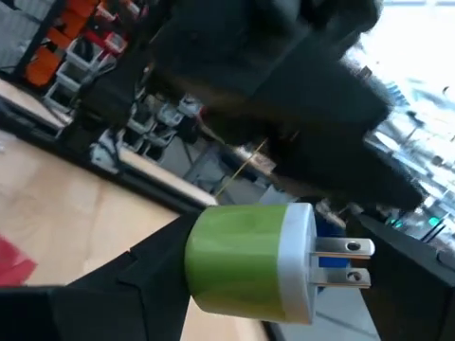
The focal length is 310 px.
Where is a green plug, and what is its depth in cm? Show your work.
Location: (245, 259)
Opposite edges: (276, 322), (281, 204)
Size in the image = √((281 - 276)² + (322 - 204)²) = 118 px
Physical size ≈ 3.3 cm
Depth = focal length · physical size / size in the image = 310 · 3.3 / 118 = 8.7 cm
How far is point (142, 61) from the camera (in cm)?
47.4
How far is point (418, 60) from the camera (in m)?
3.726
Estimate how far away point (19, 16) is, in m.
2.147
